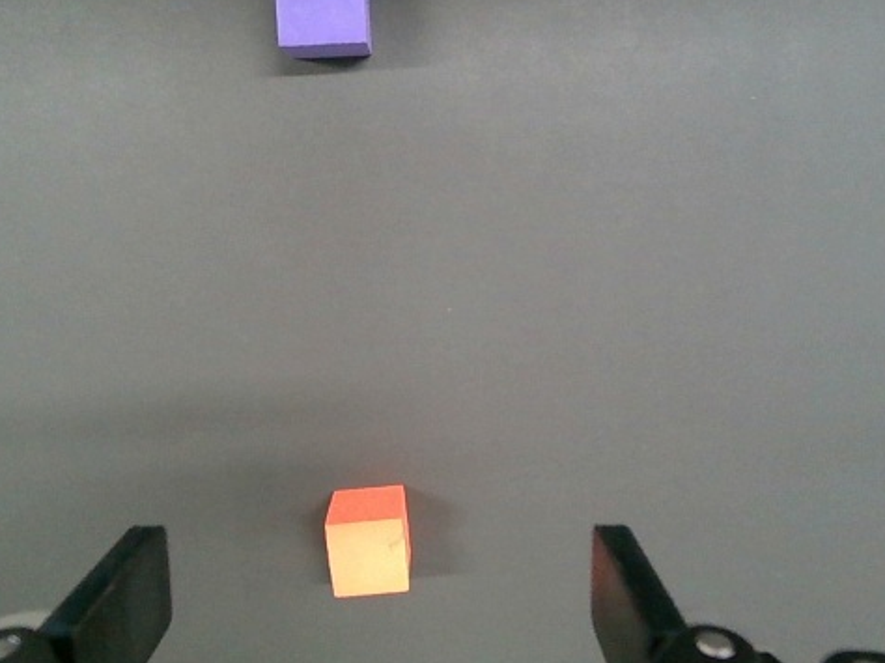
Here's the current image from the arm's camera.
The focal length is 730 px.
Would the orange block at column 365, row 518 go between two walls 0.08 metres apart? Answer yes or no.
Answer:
Yes
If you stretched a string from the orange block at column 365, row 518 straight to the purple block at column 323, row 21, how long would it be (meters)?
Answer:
My estimate is 0.370 metres.
